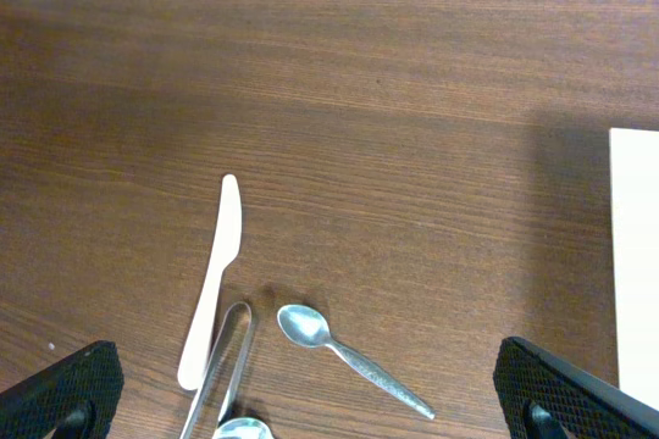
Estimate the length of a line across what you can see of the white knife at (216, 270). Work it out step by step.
Actual span: about 17.1 cm
Endpoints: (189, 389), (237, 185)
Span in the image = sqrt((237 - 189)^2 + (389 - 185)^2) = 210 px
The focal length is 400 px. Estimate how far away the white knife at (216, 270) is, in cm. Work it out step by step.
Distance = focal length * actual span / span in the image = 400 * 17.1 / 210 = 32.6 cm
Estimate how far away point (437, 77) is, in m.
0.361
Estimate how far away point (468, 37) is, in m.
0.369
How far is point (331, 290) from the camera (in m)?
0.317
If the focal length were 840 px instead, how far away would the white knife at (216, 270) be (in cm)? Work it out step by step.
Distance = focal length * actual span / span in the image = 840 * 17.1 / 210 = 68.4 cm
